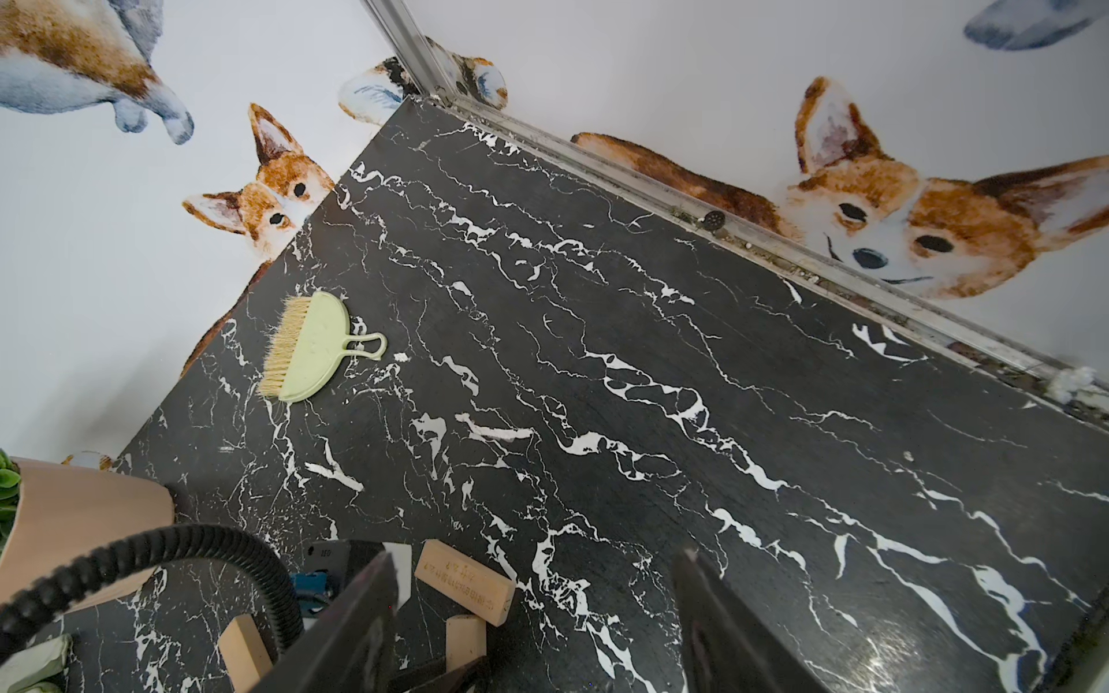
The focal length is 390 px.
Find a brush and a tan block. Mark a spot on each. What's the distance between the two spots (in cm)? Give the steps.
Brush: at (309, 340), depth ≈ 42.5 cm
Tan block: at (475, 585), depth ≈ 27.4 cm
Gap in the image plane ≈ 26.4 cm
Depth gap = 42.5 − 27.4 = 15.1 cm
Distance = √(gap in the image plane² + depth gap²) = √(26.4² + 15.1²) = 30.4 cm
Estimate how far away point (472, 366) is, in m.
0.349
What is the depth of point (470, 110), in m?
0.534
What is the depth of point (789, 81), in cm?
22.9
